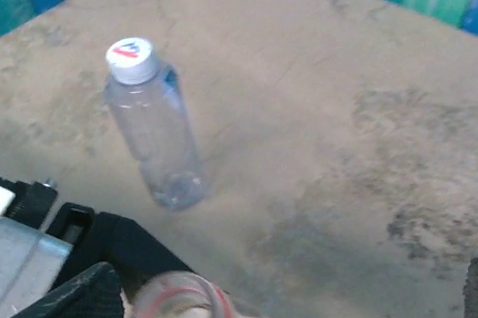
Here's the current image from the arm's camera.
Looking at the bottle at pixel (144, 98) and the white cap at pixel (132, 61), the one that is larger in real life is the bottle.
Seen from the camera, the offset of the white cap at pixel (132, 61) from the bottle at pixel (144, 98) is 0 cm left, 2 cm up and 2 cm back.
